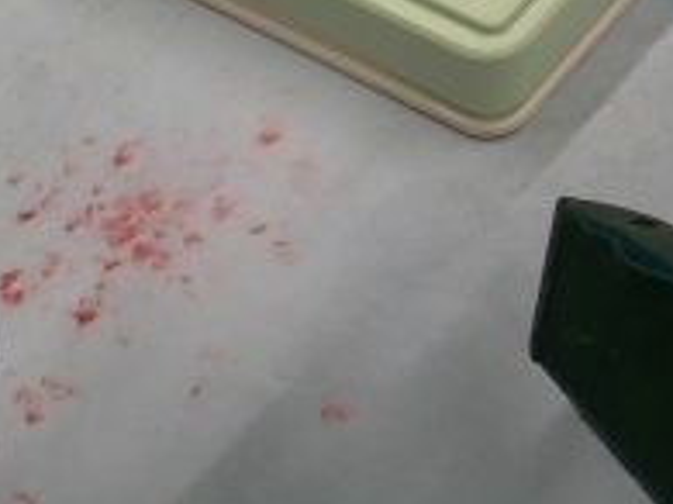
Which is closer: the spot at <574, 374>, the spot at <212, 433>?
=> spot at <574, 374>
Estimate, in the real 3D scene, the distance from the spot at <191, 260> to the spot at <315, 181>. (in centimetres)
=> 2.8
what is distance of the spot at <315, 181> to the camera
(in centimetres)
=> 14.3
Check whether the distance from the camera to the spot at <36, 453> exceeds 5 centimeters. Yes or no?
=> Yes
